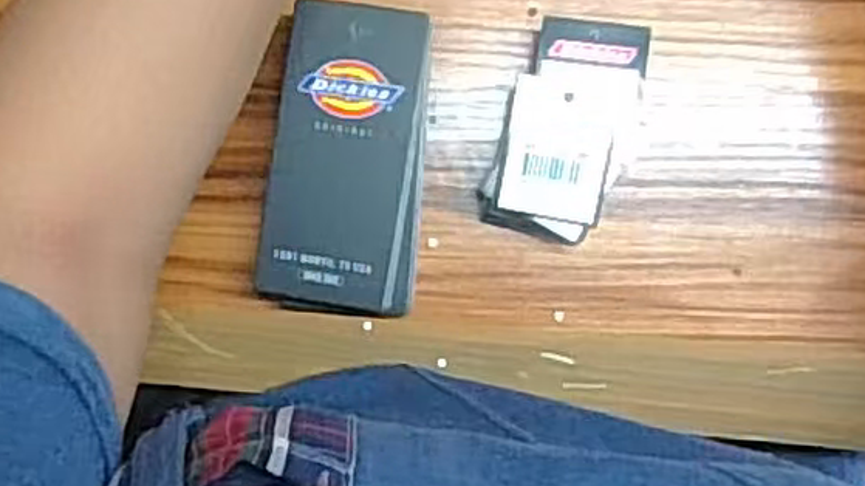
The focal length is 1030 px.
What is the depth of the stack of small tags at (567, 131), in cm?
38.0
